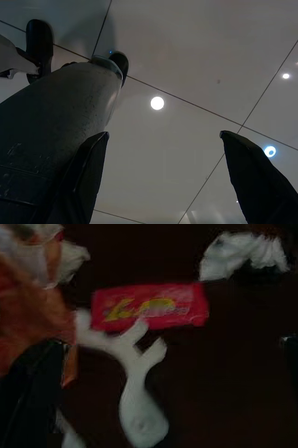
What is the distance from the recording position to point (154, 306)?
0.253 metres

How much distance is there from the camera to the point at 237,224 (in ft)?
0.975

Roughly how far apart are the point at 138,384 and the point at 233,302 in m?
0.087

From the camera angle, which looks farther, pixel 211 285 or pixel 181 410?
pixel 211 285

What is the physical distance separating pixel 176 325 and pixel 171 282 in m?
0.039

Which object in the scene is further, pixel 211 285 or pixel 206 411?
pixel 211 285

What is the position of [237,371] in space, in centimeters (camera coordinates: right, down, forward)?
(5.3, 2.1, 22.7)

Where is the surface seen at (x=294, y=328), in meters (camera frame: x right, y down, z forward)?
(0.091, -0.005, 0.239)

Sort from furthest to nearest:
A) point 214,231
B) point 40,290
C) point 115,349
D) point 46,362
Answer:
1. point 214,231
2. point 115,349
3. point 40,290
4. point 46,362

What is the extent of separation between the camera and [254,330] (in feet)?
0.792

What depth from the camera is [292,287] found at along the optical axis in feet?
0.843

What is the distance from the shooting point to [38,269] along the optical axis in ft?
0.636

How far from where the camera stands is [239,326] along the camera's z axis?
24.4 cm

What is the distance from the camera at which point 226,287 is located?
262 mm

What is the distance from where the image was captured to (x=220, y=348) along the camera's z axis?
0.237 m

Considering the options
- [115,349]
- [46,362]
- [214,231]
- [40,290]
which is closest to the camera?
[46,362]

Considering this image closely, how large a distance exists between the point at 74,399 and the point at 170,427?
5.9 centimetres

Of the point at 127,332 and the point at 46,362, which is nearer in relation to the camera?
the point at 46,362

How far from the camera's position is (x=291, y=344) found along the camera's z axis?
10.7 centimetres

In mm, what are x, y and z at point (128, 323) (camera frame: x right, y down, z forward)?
(-14, -9, 248)

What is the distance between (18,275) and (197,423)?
0.126 metres

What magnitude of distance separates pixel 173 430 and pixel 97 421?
44 mm

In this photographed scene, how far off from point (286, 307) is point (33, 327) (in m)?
0.161
